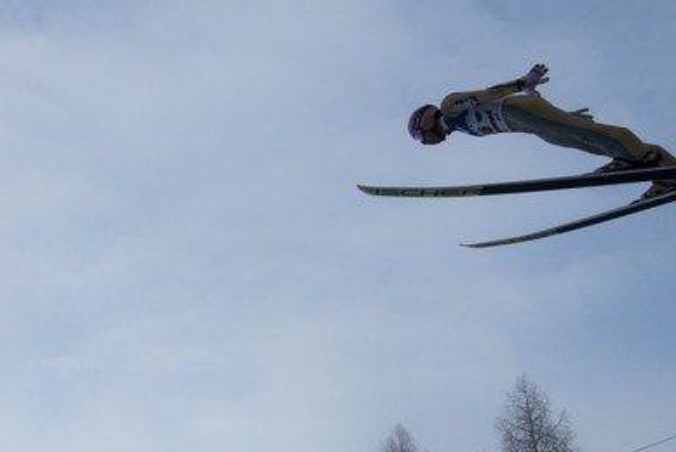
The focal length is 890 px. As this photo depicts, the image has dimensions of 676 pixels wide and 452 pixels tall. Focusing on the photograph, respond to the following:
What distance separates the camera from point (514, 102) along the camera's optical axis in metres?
6.39

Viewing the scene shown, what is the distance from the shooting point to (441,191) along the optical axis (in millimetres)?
6439

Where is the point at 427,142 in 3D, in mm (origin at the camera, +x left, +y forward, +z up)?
(-713, 7104, 663)

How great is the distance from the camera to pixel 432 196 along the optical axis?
657 centimetres

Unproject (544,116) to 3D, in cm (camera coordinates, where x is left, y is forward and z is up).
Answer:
(-145, 631, 77)

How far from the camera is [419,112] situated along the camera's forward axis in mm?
7166

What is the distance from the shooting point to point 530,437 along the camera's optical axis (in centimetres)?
1686

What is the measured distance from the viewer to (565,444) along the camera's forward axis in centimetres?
1670

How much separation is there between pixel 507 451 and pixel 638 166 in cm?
1180

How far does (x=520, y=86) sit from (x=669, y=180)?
1.19m

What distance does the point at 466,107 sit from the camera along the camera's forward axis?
6669 mm

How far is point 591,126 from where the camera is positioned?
6.20 m

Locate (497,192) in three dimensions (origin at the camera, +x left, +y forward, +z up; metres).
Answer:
(-1.11, 6.22, 0.23)
